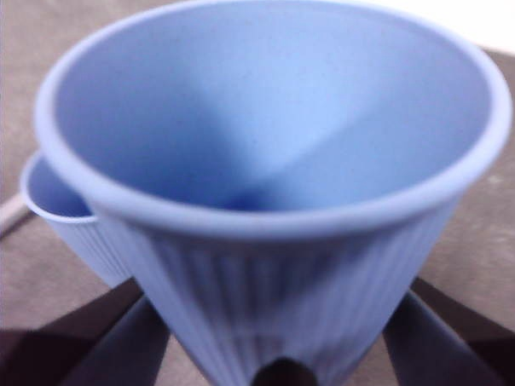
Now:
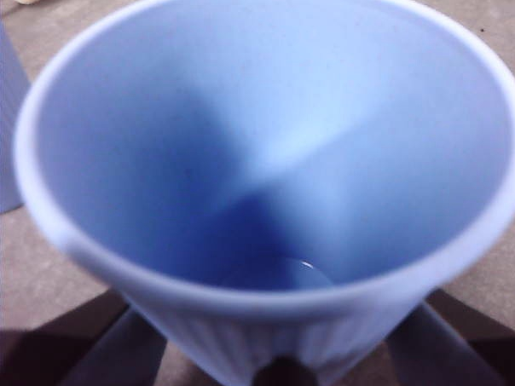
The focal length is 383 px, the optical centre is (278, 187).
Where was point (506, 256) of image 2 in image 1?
hidden
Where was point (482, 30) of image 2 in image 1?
hidden
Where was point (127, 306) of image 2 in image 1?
on the gripper
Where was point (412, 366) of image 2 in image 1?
on the gripper
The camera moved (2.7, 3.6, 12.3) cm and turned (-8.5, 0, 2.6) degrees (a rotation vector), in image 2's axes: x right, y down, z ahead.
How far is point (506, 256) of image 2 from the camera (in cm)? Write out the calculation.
In image 1: hidden, so can't triangulate
Depth by eye: about 16.1 cm
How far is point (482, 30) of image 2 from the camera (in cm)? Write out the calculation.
In image 1: hidden, so can't triangulate
Depth by eye: about 25.2 cm
